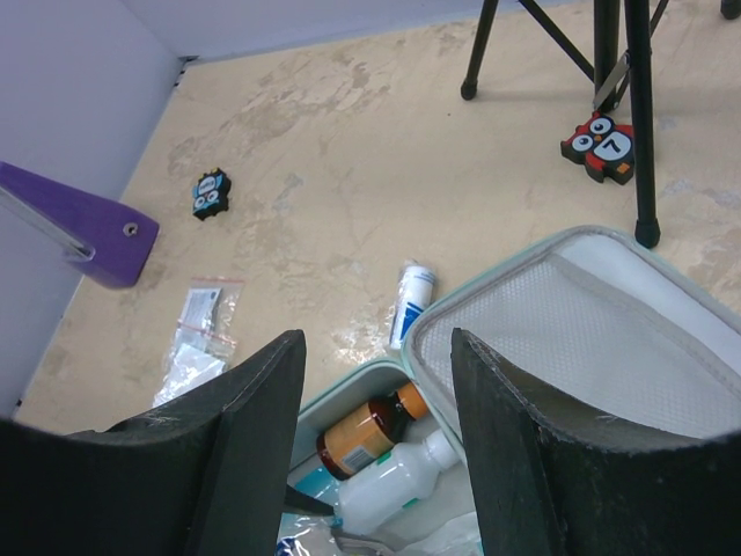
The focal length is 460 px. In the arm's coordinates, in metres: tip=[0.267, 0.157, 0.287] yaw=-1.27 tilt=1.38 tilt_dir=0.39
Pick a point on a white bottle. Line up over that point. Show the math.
White bottle: pixel (402, 477)
Spot straight below the gripper: (519, 447)
Offset right in the image ≈ -0.084 m
Offset up in the image ≈ -0.023 m
Image right, in the arm's axes = (cos(yaw), sin(yaw)) = (cos(-1.27), sin(-1.27)) = (0.296, -0.955)
Image up, in the arm's axes = (-sin(yaw), cos(yaw)) = (0.955, 0.296)
Move = offset right * image right + offset up * image up = -0.084 * (0.296, -0.955) + (-0.023) * (0.955, 0.296) = (-0.047, 0.073) m
New position = tip + move = (0.267, 0.157) + (-0.047, 0.073) = (0.220, 0.230) m
Distance to move = sqrt((-0.047)^2 + 0.073^2) = 0.087 m
Lined up to begin with (within 0.02 m)? 0.087 >= 0.02, so no
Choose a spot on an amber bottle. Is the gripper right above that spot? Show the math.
Amber bottle: pixel (374, 428)
Spot straight below the gripper: (519, 447)
Offset right in the image ≈ -0.105 m
Offset up in the image ≈ 0.015 m
Image right, in the arm's axes = (cos(yaw), sin(yaw)) = (cos(-1.27), sin(-1.27)) = (0.296, -0.955)
Image up, in the arm's axes = (-sin(yaw), cos(yaw)) = (0.955, 0.296)
Move = offset right * image right + offset up * image up = -0.105 * (0.296, -0.955) + 0.015 * (0.955, 0.296) = (-0.017, 0.105) m
New position = tip + move = (0.267, 0.157) + (-0.017, 0.105) = (0.250, 0.262) m
Distance to move = sqrt((-0.017)^2 + 0.105^2) = 0.106 m
Lined up (within 0.02 m)? 0.106 >= 0.02, so no
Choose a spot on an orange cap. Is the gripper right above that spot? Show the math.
Orange cap: pixel (415, 408)
Spot straight below the gripper: (519, 447)
Offset right in the image ≈ -0.073 m
Offset up in the image ≈ 0.030 m
Image right, in the arm's axes = (cos(yaw), sin(yaw)) = (cos(-1.27), sin(-1.27)) = (0.296, -0.955)
Image up, in the arm's axes = (-sin(yaw), cos(yaw)) = (0.955, 0.296)
Move = offset right * image right + offset up * image up = -0.073 * (0.296, -0.955) + 0.030 * (0.955, 0.296) = (0.007, 0.079) m
New position = tip + move = (0.267, 0.157) + (0.007, 0.079) = (0.274, 0.236) m
Distance to move = sqrt(0.007^2 + 0.079^2) = 0.079 m
Lined up (within 0.02 m)? 0.079 >= 0.02, so no
